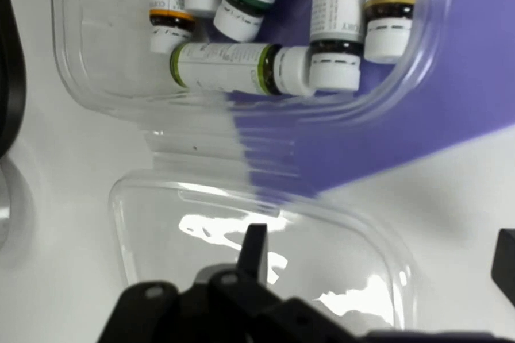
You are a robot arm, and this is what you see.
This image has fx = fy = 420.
**So how far away from us is the lid located at [293, 57] in this picture?**
7.3 inches.

**How wide is the lid located at [293, 57], for grasping purposes?**
0.7 inches.

